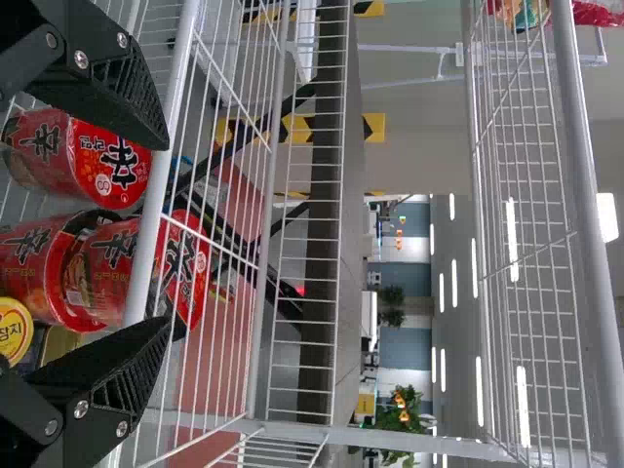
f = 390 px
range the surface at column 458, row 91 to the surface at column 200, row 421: 1.58 meters.
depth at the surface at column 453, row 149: 1.72 meters.
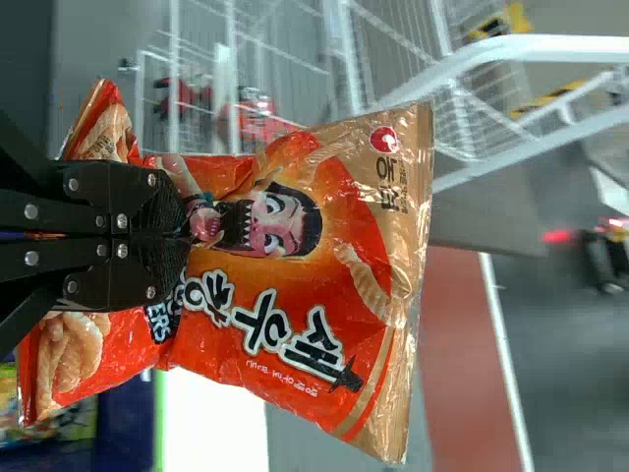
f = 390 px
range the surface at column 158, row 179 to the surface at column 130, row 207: 0.02 meters.
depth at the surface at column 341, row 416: 0.16 meters.
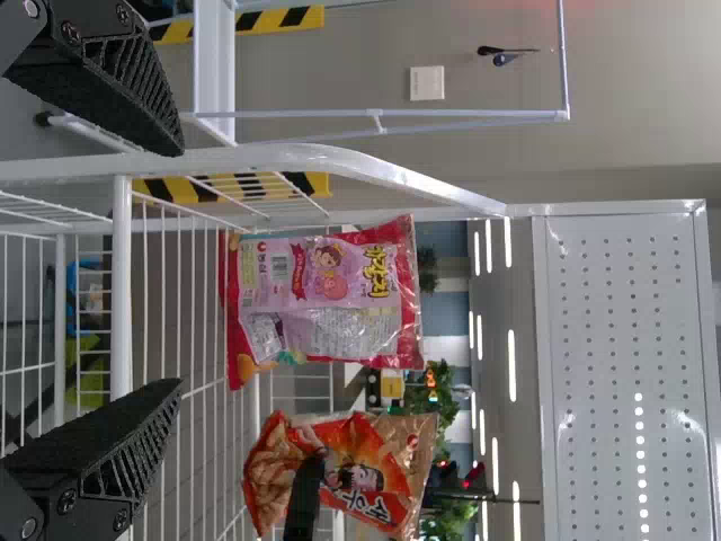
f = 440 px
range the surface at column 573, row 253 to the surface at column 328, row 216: 0.29 meters.
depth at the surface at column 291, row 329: 0.47 meters.
